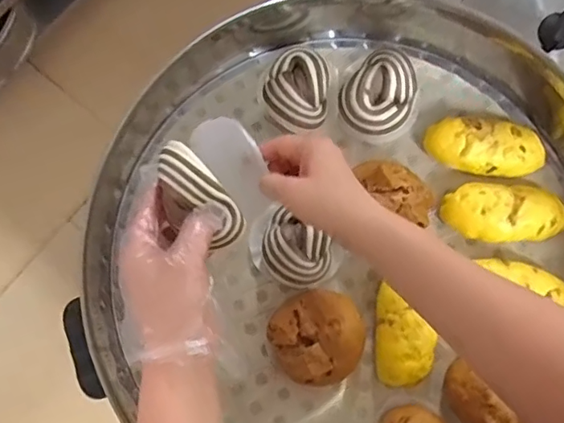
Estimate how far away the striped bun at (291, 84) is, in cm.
56.6
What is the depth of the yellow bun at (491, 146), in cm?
55.8
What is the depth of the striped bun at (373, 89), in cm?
56.5
